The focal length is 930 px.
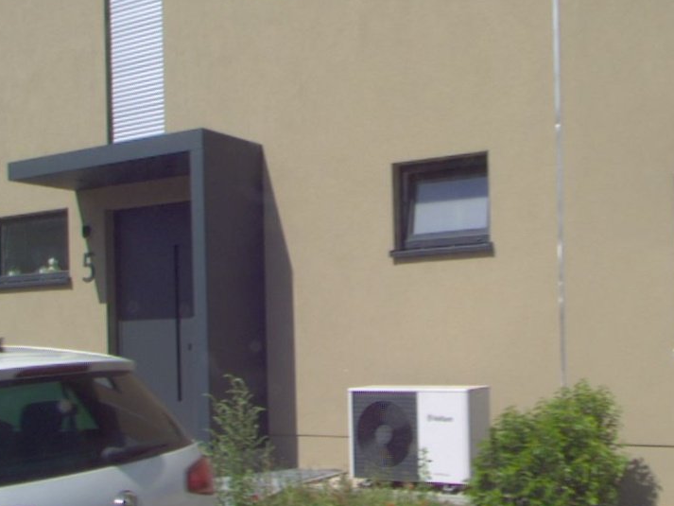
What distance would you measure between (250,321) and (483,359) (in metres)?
2.33

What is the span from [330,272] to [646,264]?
2891 mm

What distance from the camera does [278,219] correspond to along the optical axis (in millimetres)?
9063

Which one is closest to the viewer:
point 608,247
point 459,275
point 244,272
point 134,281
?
point 608,247

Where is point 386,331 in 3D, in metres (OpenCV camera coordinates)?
(0.45, 0.69, 8.37)

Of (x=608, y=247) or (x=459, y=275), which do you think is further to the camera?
(x=459, y=275)

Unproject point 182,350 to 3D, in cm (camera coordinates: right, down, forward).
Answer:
(-164, 101, 986)

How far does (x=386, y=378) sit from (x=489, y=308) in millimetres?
1172

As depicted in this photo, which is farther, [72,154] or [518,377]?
[72,154]

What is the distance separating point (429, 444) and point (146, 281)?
4.18m

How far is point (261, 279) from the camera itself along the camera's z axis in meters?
9.02

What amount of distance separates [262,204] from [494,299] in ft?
8.30

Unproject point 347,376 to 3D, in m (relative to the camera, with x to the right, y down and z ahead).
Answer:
(0.09, 1.11, 8.57)

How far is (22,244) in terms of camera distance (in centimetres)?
1301

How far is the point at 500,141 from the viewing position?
7.94 m

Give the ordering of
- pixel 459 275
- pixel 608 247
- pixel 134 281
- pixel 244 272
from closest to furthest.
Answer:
pixel 608 247
pixel 459 275
pixel 244 272
pixel 134 281

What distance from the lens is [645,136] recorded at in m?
7.33

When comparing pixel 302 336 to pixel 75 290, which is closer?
pixel 302 336

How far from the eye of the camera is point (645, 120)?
734 cm

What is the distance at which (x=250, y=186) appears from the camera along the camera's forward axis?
8960 millimetres

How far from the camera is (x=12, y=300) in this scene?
10984mm

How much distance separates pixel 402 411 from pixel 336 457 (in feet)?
4.72

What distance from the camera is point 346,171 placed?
8.73 m
